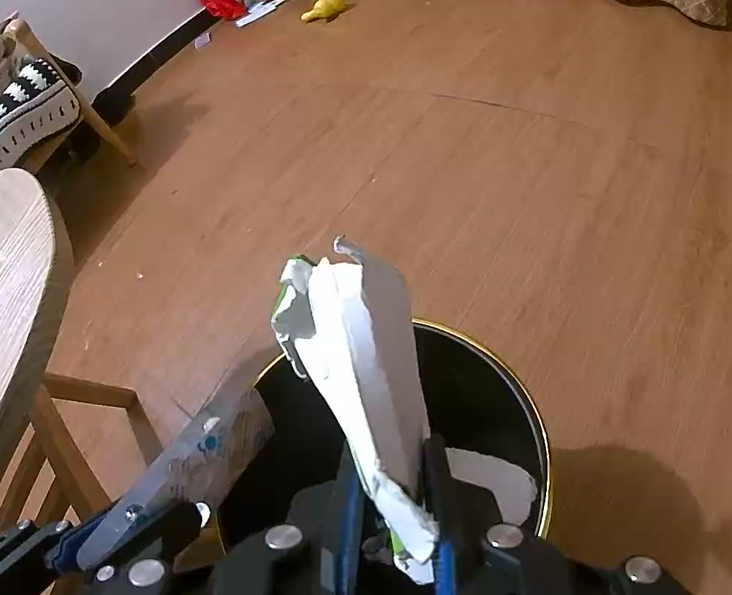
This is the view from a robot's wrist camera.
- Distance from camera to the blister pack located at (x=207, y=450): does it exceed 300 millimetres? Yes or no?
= No
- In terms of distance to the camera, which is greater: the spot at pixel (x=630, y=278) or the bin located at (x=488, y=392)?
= spot at pixel (x=630, y=278)
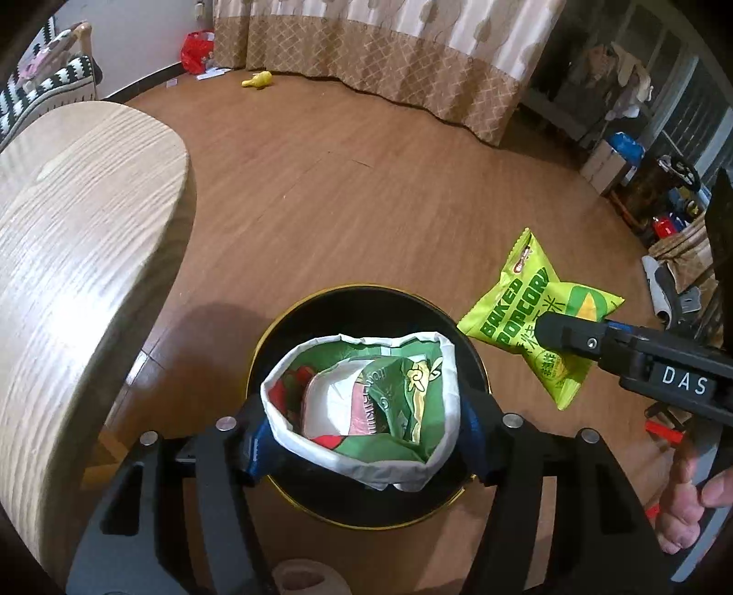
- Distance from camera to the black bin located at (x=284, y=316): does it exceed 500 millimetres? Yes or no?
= No
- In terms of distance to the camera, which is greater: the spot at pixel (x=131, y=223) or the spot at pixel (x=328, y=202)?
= spot at pixel (x=328, y=202)
